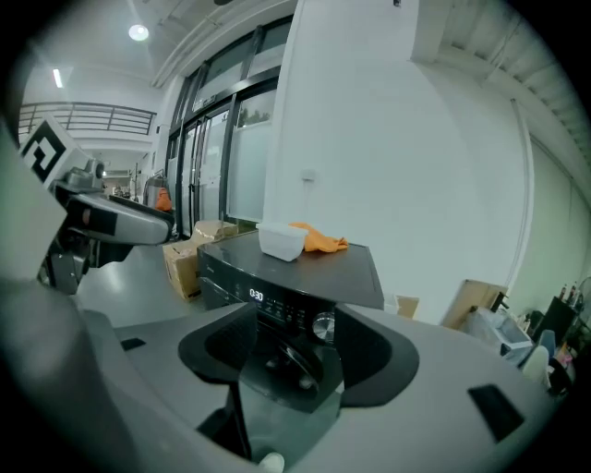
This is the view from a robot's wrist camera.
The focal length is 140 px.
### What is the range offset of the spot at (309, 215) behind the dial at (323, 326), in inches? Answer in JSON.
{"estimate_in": 31.5}

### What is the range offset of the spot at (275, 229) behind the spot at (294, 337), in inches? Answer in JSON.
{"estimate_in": 4.1}

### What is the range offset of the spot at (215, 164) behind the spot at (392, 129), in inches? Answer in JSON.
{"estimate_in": 45.2}

